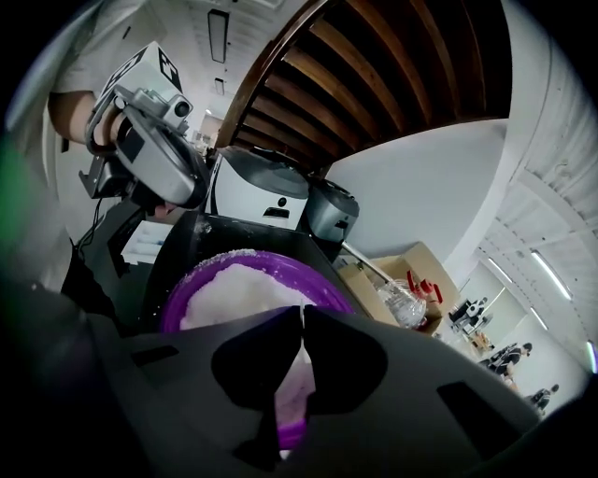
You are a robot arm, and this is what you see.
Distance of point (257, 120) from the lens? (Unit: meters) Approximately 1.238 m.
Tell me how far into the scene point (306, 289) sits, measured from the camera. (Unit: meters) Somewhere near 0.172 m.
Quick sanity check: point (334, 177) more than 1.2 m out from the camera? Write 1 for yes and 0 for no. 1
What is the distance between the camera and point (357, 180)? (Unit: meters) That's 1.523 m.
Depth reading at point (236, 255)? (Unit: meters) Roughly 0.134 m.
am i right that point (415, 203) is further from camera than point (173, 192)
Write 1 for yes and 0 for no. 1
